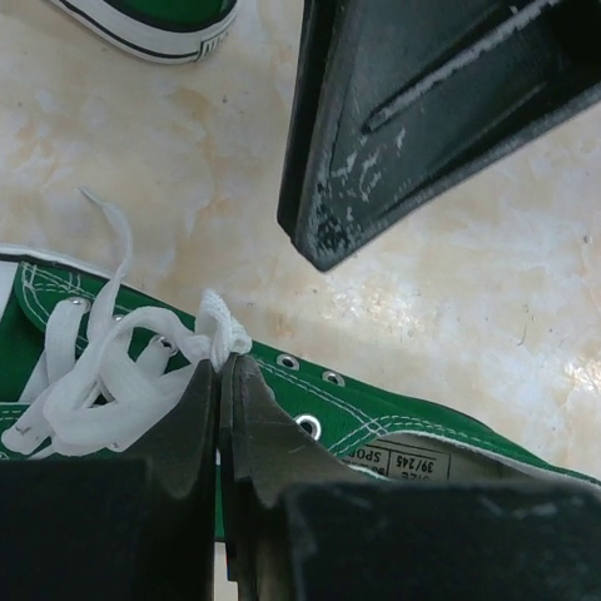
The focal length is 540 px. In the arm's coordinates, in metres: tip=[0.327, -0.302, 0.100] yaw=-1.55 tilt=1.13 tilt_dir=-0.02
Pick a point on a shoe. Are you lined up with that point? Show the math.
Shoe: at (170, 31)
Where the gripper would land if lowered straight down: (208, 395)
Gap right in the image: about -0.021 m
Gap up in the image: about 0.153 m
Image right, in the arm's axes = (cos(yaw), sin(yaw)) = (cos(-1.55), sin(-1.55)) = (0.021, -1.000)
Image up, in the arm's axes = (-sin(yaw), cos(yaw)) = (1.000, 0.021)
Move = gap right * image right + gap up * image up = -0.021 * (0.021, -1.000) + 0.153 * (1.000, 0.021) = (0.153, 0.024) m
Goal = tip + move = (0.327, -0.302) + (0.153, 0.024) = (0.480, -0.278) m
Distance to move = sqrt(0.153^2 + 0.024^2) = 0.155 m
Lined up (within 0.02 m)? 0.155 >= 0.02, so no
